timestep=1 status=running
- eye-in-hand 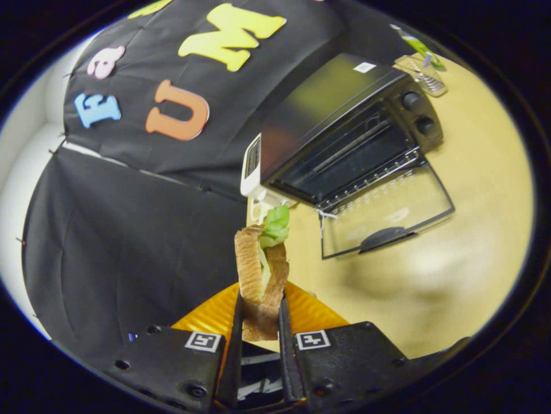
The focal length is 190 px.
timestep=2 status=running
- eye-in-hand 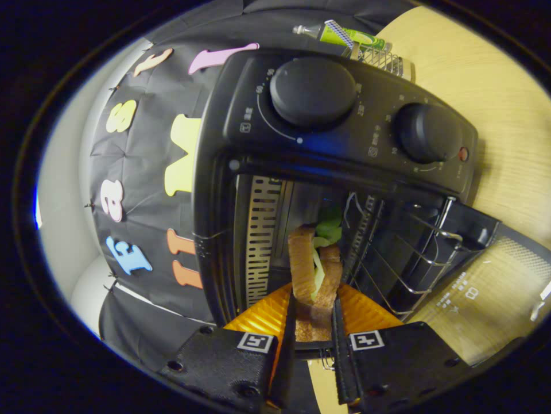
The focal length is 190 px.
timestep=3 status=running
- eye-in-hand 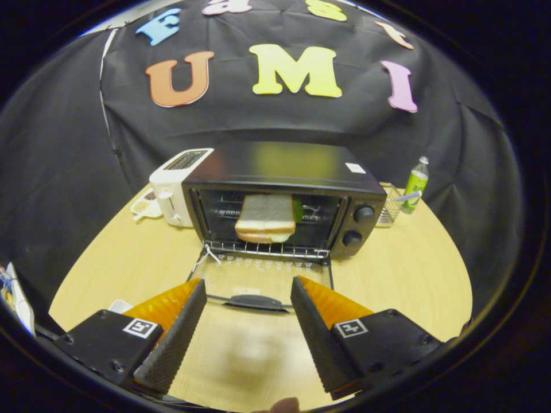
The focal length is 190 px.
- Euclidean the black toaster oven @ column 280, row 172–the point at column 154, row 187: 278 mm
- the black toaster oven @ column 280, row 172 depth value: 291 mm
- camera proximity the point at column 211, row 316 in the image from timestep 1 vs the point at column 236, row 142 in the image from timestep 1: the point at column 211, row 316 in the image from timestep 1
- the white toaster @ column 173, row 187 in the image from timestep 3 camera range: 336 mm
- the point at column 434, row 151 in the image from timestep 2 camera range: 60 mm
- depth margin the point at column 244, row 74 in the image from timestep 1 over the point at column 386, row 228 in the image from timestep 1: 197 mm
